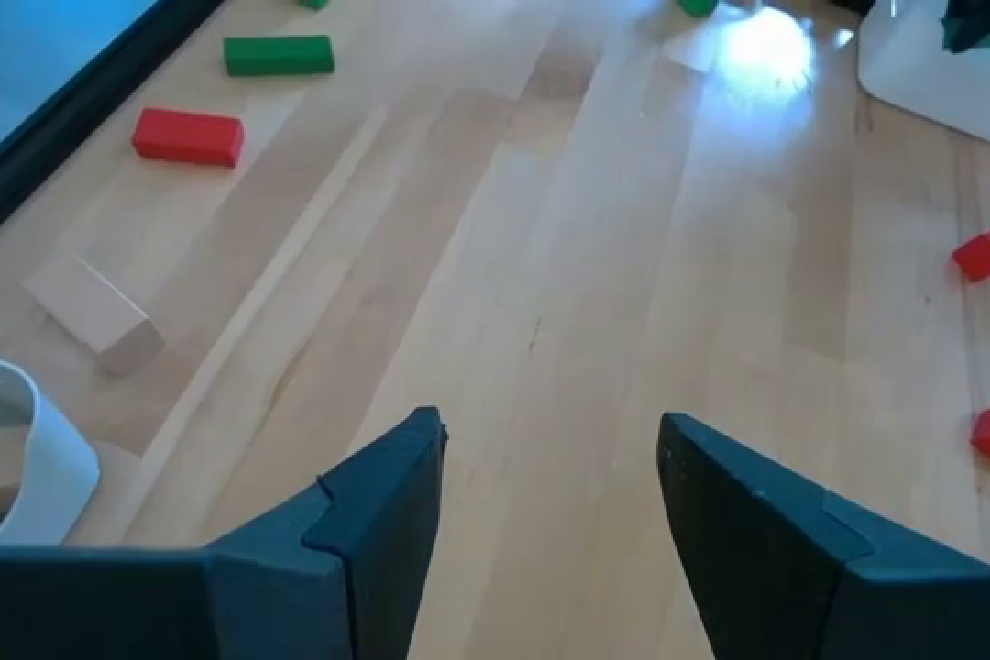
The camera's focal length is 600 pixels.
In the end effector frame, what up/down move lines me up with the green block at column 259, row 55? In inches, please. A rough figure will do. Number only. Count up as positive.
+4
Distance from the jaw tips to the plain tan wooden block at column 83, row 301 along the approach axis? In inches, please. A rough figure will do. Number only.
8
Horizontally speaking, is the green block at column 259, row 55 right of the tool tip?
nope
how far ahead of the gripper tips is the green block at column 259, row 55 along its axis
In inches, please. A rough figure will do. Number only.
15
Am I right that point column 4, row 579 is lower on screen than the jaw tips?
yep
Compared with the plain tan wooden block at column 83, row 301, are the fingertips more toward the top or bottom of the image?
bottom
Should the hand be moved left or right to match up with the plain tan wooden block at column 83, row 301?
left
